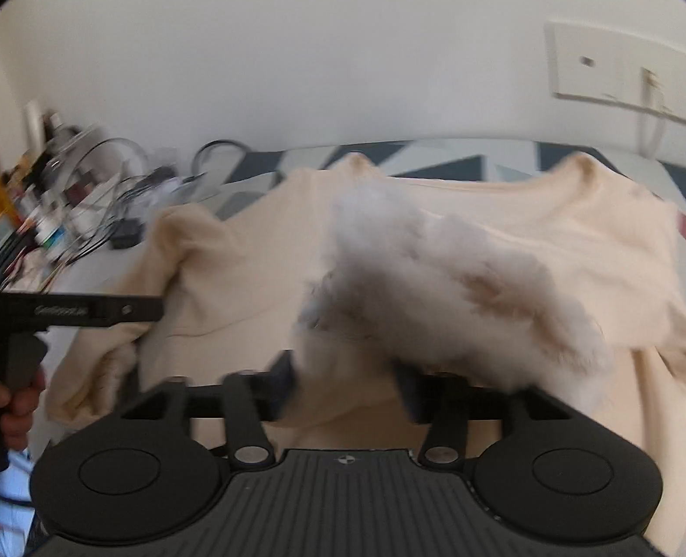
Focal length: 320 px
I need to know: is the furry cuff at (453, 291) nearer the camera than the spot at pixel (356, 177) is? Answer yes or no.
yes
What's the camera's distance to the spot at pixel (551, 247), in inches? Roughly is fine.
8 in
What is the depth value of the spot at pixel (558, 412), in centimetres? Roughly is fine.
7 cm
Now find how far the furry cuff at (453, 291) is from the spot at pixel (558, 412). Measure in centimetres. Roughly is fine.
4 cm
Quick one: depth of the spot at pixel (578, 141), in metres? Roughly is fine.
0.30 m
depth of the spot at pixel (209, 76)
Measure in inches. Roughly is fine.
17 in
